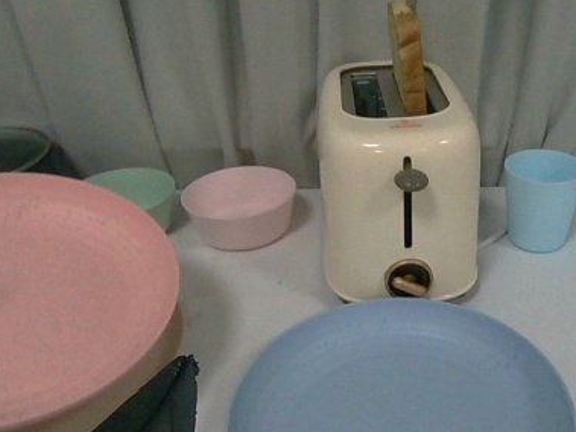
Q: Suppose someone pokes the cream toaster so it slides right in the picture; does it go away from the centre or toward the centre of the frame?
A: away from the centre
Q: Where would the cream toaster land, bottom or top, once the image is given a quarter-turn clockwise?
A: bottom
